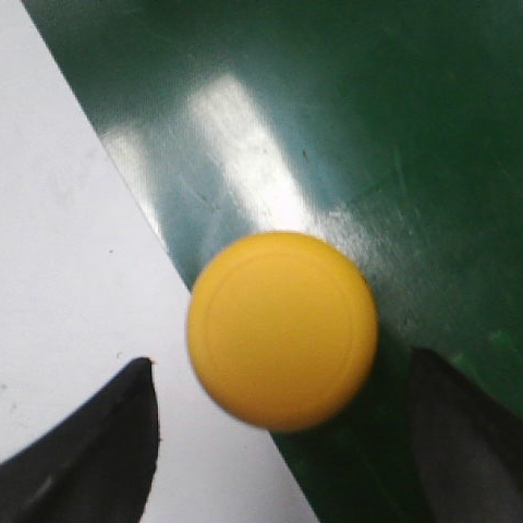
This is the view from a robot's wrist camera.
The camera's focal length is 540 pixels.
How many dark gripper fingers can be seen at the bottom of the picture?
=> Two
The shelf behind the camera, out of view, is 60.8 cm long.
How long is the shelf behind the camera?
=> 60.8 cm
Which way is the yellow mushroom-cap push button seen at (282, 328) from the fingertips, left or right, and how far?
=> left 0.2cm
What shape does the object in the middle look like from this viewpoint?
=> Round, like a disc
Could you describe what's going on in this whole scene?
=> A smooth yellow-orange object with a rounded edge sits in the middle, over the border between a shiny dark green surface and a whitish one. Bright reflections show on the green surface, and two dark, blurry gripper fingers reach in from the bottom corners.
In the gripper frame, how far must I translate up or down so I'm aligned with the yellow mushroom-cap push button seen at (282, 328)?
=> up 1.6cm
